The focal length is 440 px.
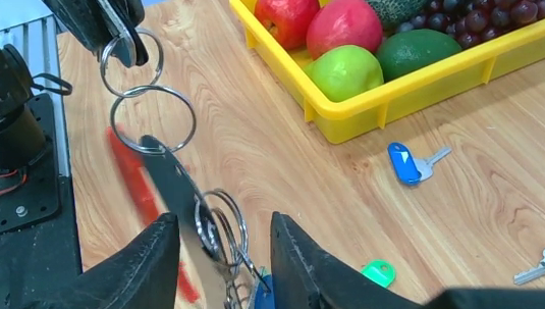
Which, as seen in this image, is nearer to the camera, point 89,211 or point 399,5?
point 89,211

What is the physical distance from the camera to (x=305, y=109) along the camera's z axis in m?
0.44

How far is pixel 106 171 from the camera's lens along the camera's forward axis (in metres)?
0.45

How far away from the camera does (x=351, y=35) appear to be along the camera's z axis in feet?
1.50

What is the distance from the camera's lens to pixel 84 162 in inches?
18.03

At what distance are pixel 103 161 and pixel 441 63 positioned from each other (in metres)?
0.35

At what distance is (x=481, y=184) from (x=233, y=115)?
9.89 inches

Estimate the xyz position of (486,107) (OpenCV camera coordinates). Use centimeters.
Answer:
(21.4, -4.7, 46.6)

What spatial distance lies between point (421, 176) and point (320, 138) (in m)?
0.10

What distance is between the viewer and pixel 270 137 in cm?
46.1

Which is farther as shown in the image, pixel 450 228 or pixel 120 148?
pixel 120 148

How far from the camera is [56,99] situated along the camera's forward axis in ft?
1.74

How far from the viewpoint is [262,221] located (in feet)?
1.29

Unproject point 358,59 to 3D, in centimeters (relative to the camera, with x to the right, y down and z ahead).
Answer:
(7.8, -8.8, 42.2)

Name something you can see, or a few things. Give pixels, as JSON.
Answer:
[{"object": "grey holder", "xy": [180, 196]}]

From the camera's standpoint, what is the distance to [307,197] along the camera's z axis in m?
0.41

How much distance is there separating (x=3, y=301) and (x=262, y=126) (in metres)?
0.30

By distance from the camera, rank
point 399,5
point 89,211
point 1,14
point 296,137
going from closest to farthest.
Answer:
point 89,211
point 296,137
point 399,5
point 1,14
